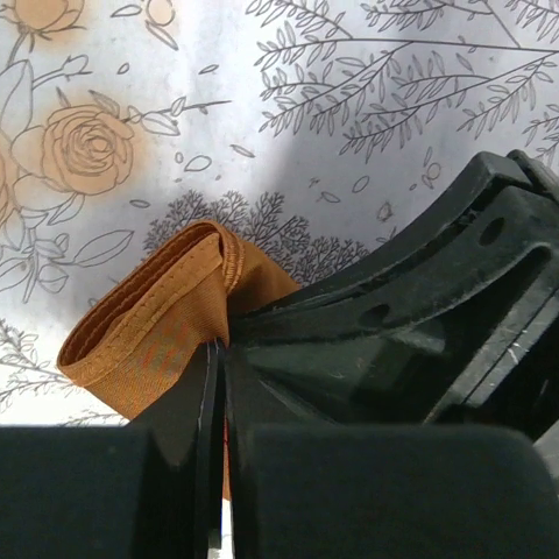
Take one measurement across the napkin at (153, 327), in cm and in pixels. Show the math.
Physical size ≈ 7.0 cm
Edges: (79, 387), (256, 246)
Apparent size = √((256 - 79)² + (387 - 246)²) = 226 px
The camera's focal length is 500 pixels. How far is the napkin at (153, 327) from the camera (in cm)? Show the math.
Distance = focal length · physical size / apparent size = 500 · 7.0 / 226 = 15.5 cm
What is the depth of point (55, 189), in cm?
14.9
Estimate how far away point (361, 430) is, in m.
0.034
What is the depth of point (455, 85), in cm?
17.3
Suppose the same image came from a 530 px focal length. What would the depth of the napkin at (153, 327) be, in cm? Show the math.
Distance = focal length · physical size / apparent size = 530 · 7.0 / 226 = 16.4 cm
